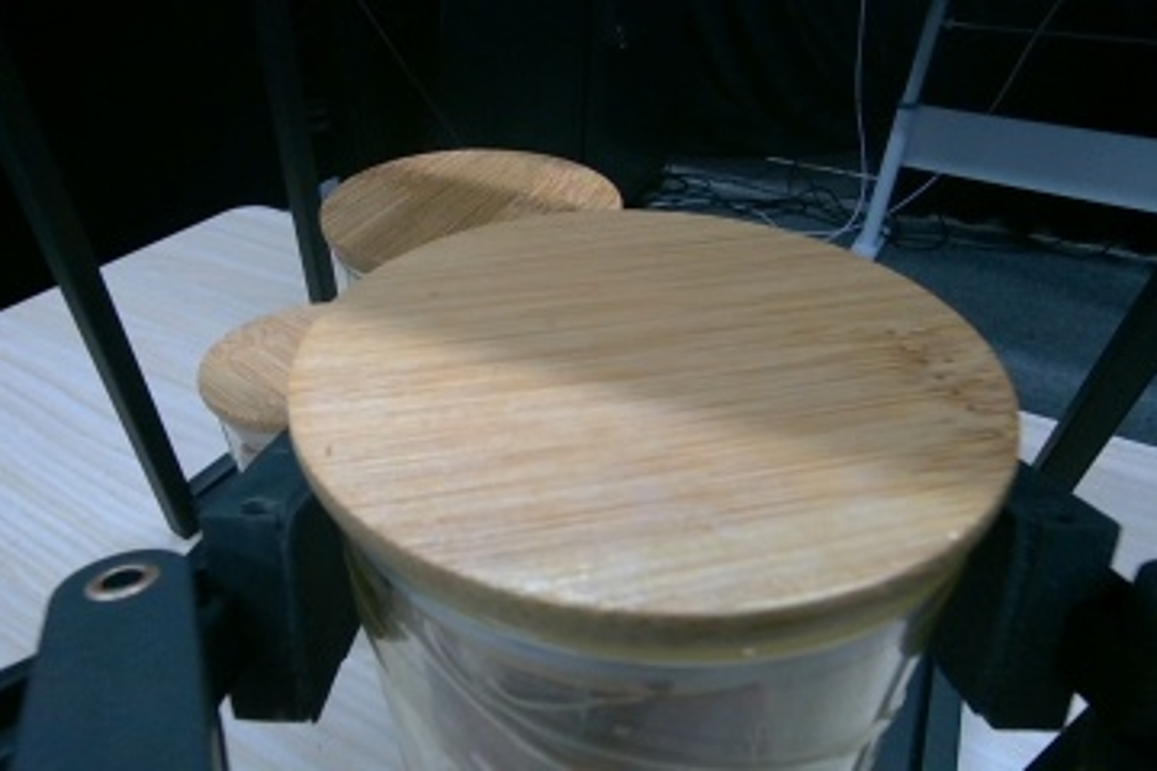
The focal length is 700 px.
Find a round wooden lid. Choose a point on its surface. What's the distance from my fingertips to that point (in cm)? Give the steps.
Where the fingertips would meet: pixel (613, 425), depth ≈ 11.2 cm
Round wooden lid: pixel (650, 403), depth ≈ 6.8 cm
Forward = object depth − fingertip depth = 6.8 − 11.2 = -4.4 cm
Right of the fingertips ≈ 0.0 cm
Down from the fingertips ≈ -0.5 cm
Distance = √(forward² + right² + down²) = √((-4.4)² + 0.0² + (-0.5)²) = 4.4 cm
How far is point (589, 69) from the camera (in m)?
1.493
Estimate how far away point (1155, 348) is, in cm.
16.5
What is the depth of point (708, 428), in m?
0.065
